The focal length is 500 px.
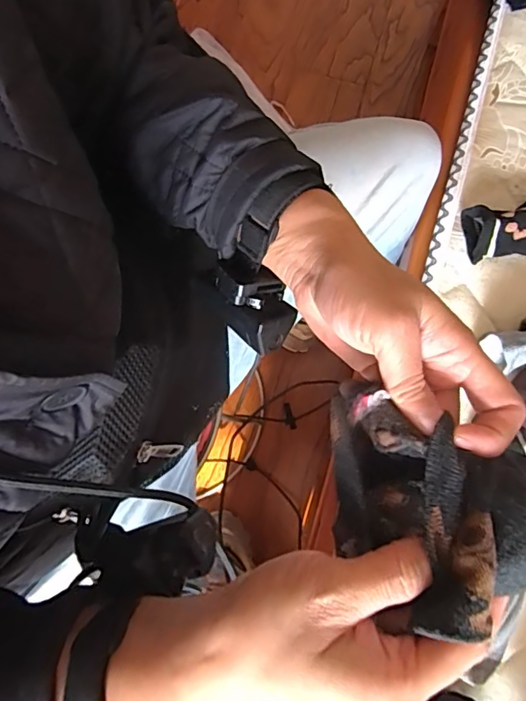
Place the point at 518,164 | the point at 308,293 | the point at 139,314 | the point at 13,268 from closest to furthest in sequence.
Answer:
the point at 13,268 → the point at 308,293 → the point at 139,314 → the point at 518,164

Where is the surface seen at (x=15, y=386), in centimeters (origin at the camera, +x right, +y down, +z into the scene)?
(-8.6, 0.9, 18.8)

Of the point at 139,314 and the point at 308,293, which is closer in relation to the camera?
the point at 308,293

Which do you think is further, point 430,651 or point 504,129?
point 504,129

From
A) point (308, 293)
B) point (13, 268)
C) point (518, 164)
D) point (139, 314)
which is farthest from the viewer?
point (518, 164)

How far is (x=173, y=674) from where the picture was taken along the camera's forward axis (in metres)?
0.24

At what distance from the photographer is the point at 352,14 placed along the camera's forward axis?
3.469 feet

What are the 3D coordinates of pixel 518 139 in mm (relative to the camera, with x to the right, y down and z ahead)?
(299, -251, 530)

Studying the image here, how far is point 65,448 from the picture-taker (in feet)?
0.89

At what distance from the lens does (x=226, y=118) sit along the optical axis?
0.945 ft

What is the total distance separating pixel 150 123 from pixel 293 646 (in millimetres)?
279

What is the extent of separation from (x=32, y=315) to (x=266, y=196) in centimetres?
13.8

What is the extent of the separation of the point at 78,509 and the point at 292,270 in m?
0.21

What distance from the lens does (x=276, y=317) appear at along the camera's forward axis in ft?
0.99

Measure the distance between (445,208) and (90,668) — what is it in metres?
0.51

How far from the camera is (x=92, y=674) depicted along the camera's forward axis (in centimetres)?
26.3

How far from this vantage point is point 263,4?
109.5 cm

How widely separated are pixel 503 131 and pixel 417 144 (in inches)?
4.31

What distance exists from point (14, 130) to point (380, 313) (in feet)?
0.53

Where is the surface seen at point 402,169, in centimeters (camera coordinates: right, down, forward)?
(15.7, -20.7, 52.1)

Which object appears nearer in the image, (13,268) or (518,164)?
(13,268)

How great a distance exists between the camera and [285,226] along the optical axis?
0.28 meters

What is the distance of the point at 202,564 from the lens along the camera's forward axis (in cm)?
31.1
